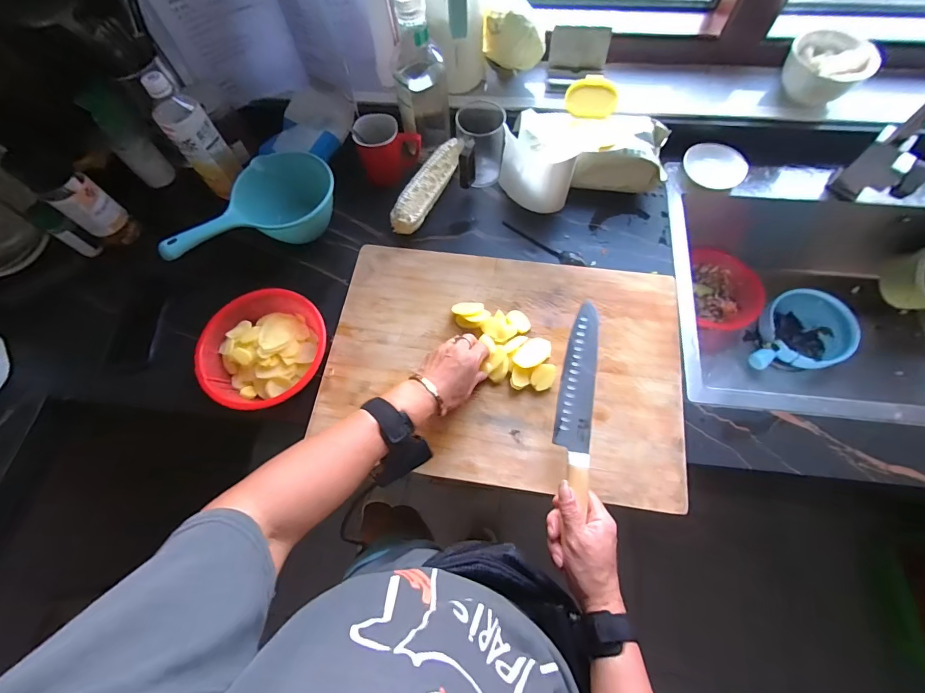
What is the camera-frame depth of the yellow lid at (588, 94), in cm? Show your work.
Edges: (564, 97), (618, 97)
Real size across the line of sight ~ 9.1 cm
Size in the image = 618 - 564 = 54 px
Focal length ~ 400 px
Distance from the camera = focal length * real size / size in the image = 400 * 9.1 / 54 = 67.4 cm
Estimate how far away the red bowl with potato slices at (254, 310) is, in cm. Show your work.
Edges: (194, 349), (326, 349)
Real size across the line of sight ~ 19.0 cm
Size in the image = 326 - 194 = 132 px
Distance from the camera = focal length * real size / size in the image = 400 * 19.0 / 132 = 57.6 cm
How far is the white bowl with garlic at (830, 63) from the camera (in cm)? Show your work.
Edges: (782, 68), (880, 68)
Real size across the line of sight ~ 16.6 cm
Size in the image = 880 - 782 = 98 px
Distance from the camera = focal length * real size / size in the image = 400 * 16.6 / 98 = 67.8 cm
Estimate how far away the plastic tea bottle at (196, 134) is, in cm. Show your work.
Edges: (144, 73), (234, 182)
Real size across the line of sight ~ 22.1 cm
Size in the image = sqrt((234 - 144)**2 + (182 - 73)**2) = 141 px
Distance from the camera = focal length * real size / size in the image = 400 * 22.1 / 141 = 62.7 cm
